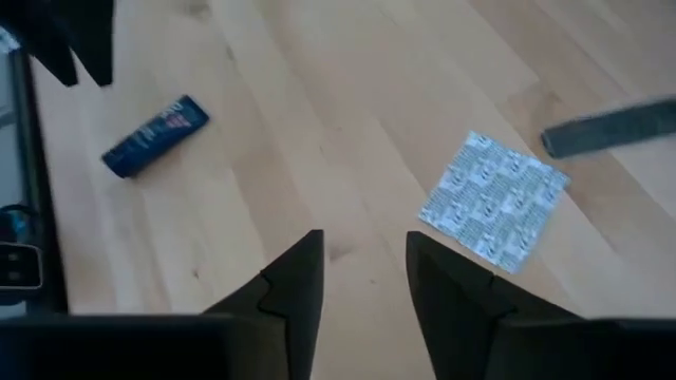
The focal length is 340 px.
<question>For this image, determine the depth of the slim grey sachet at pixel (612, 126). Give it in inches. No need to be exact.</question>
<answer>11 inches.</answer>
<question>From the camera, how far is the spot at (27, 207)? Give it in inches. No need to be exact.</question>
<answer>14 inches.</answer>
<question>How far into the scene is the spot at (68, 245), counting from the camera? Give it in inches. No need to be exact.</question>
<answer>13 inches.</answer>
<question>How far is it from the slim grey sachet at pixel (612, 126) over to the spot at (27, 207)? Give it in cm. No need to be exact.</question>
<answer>55 centimetres.</answer>
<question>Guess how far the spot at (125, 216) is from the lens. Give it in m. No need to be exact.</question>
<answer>0.33 metres.</answer>
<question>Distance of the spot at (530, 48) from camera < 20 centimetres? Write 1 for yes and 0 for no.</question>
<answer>0</answer>
